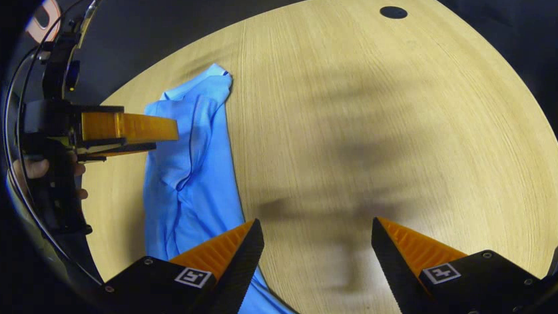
Locate the table with one point. -> (x=417, y=143)
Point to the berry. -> I don't see the berry anywhere in the frame.
